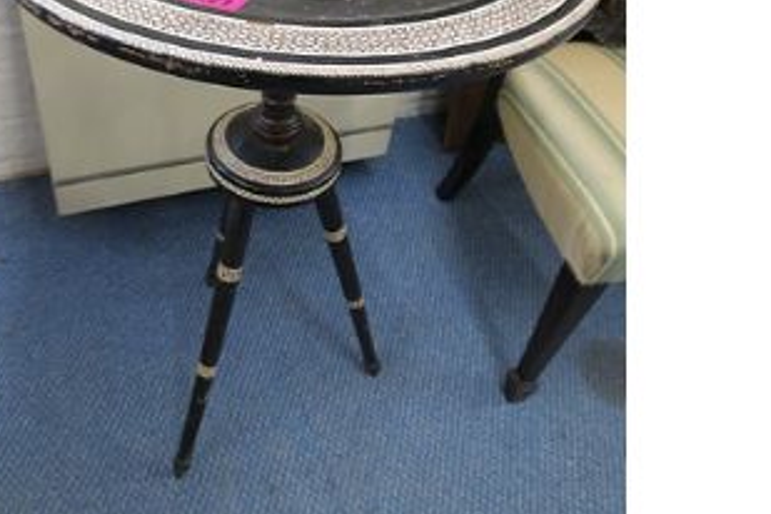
When you look at this photo, can you tell me which of the two, the surface at (103, 470) or the surface at (283, 318), is positioned farther away from the camera that took it?
surface at (283, 318)
When you look at this photo, can you tell me which of the two, the chair seat cushion or the surface at (205, 58), is positioned farther away from the camera that took it?
chair seat cushion
Tell me how far into the scene the surface at (333, 445) sits, measured from the camera. Use m. Number only.
1.3
The chair seat cushion seen at (575, 150) and the surface at (103, 470): distance? Use m. Number only.
0.7
distance camera the upholstered chair
Use m. Number only.
1.2
